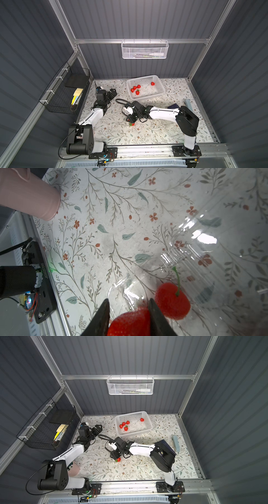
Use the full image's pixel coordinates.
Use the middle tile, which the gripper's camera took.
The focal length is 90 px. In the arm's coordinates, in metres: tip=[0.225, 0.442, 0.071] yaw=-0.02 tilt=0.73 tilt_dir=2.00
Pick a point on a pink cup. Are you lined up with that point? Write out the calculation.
Pink cup: pixel (28, 193)
Going straight down, the gripper lands at: (143, 291)
Error right in the image ≈ -0.232 m
Error up in the image ≈ 0.180 m
Image right, in the arm's axes = (cos(yaw), sin(yaw)) = (cos(-0.02), sin(-0.02)) = (1.000, -0.020)
Image up, in the arm's axes = (-sin(yaw), cos(yaw)) = (0.020, 1.000)
Move = error right × image right + error up × image up = -0.232 × (1.000, -0.020) + 0.180 × (0.020, 1.000) = (-0.228, 0.185) m
Target = tip + move = (0.225, 0.442) + (-0.228, 0.185) = (-0.003, 0.627) m
Length of the move = √((-0.228)² + 0.185²) = 0.294 m
Lined up (within 0.02 m)? 0.294 ≥ 0.02, so no
